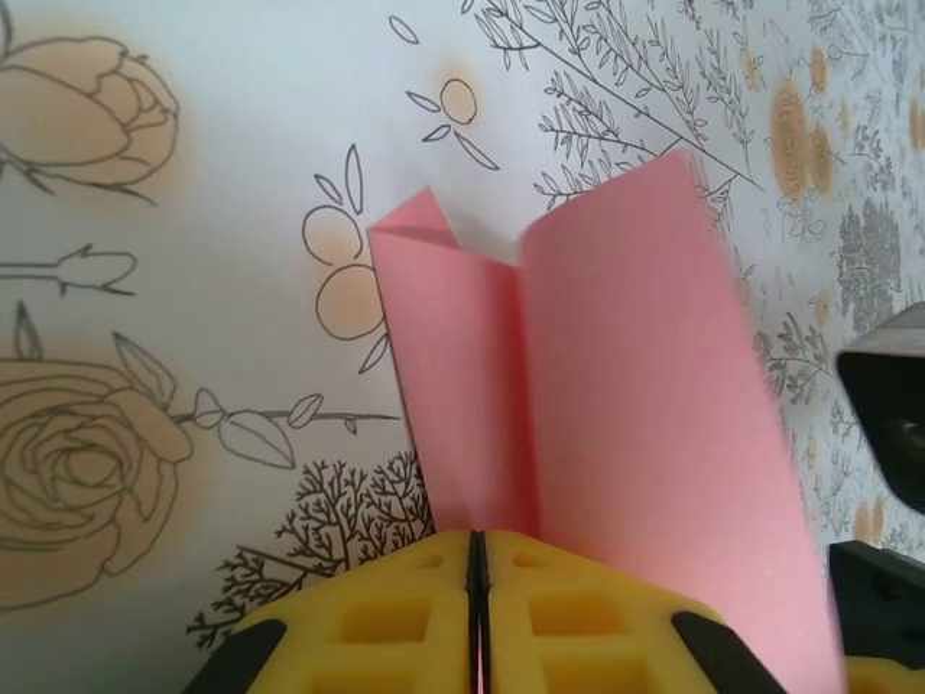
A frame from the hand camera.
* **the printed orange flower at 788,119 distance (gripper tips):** 22cm
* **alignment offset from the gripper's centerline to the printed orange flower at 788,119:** right 12cm, up 6cm
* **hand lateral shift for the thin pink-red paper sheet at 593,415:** right 2cm
